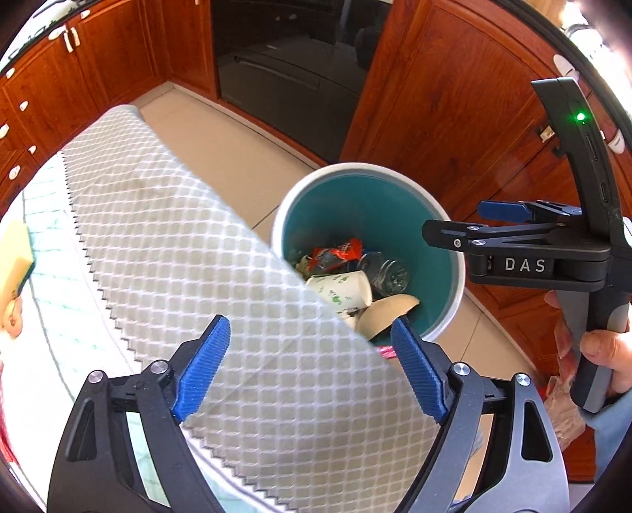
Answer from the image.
I'd like the distance from the camera to the spot at (468,148). I need it in cm.
Answer: 37.2 centimetres
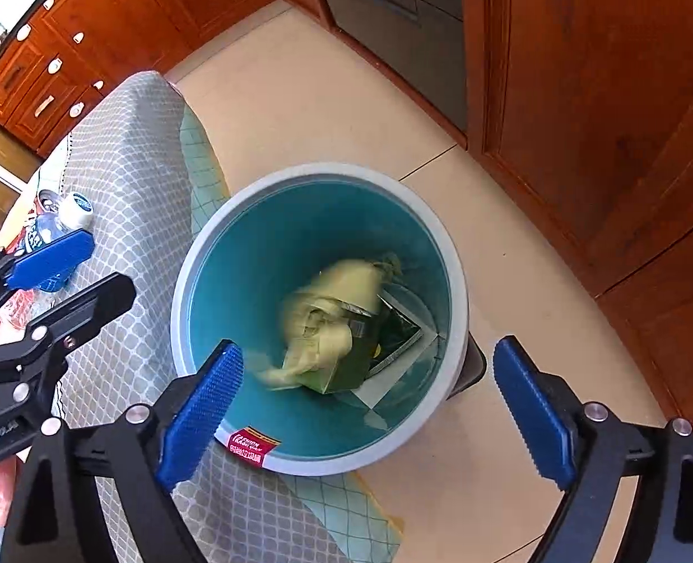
I'd like the distance from the camera to the spot at (281,525). I need it in cm.
Answer: 20.8 centimetres
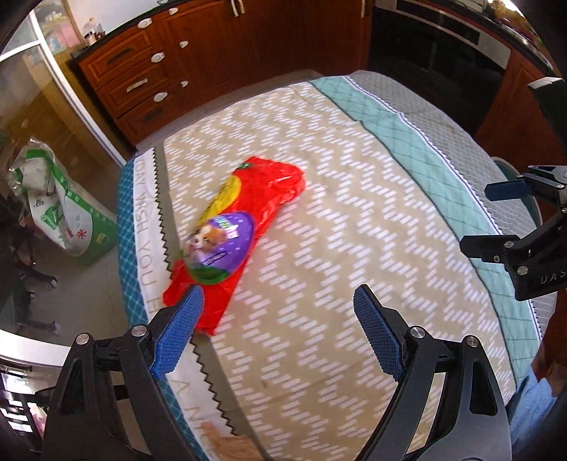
I'd like the distance from the camera to the spot at (141,144). I need it in cm.
Answer: 104.3 centimetres
